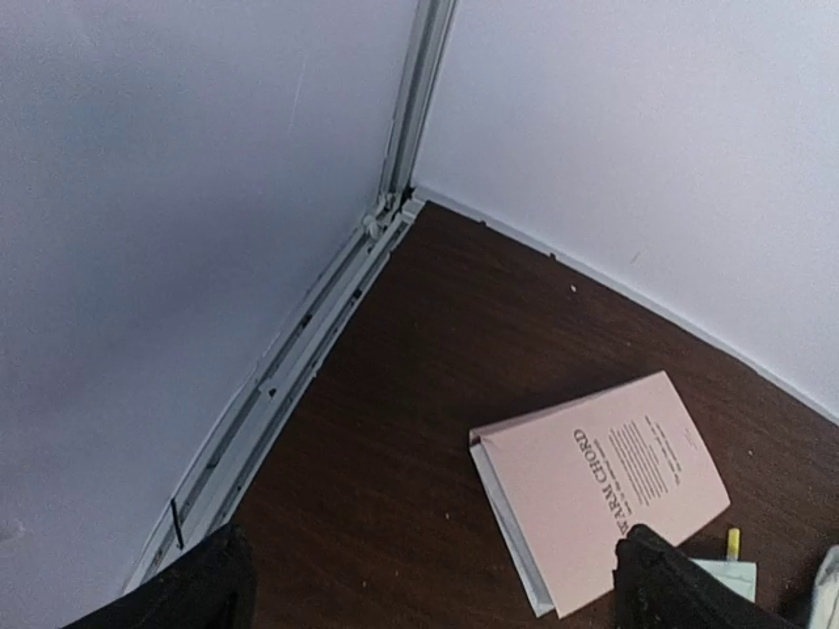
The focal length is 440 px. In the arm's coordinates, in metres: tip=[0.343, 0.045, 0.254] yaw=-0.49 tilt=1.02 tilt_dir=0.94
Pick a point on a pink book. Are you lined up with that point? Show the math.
Pink book: at (586, 468)
Going straight down, the gripper lands at: (360, 573)
Gap right in the picture ≈ 0.174 m
Gap up in the picture ≈ 0.082 m
Picture right, in the arm's axes = (cos(yaw), sin(yaw)) = (cos(-0.49), sin(-0.49)) = (0.882, -0.471)
Picture up, in the arm's axes = (-sin(yaw), cos(yaw)) = (0.471, 0.882)
Move = gap right · picture right + gap up · picture up = 0.174 · (0.882, -0.471) + 0.082 · (0.471, 0.882) = (0.192, -0.010) m
New position = tip + move = (0.343, 0.045) + (0.192, -0.010) = (0.535, 0.035) m
Length of the move = √(0.192² + (-0.010)²) = 0.192 m
Lined up (within 0.02 m)? 0.192 ≥ 0.02, so no
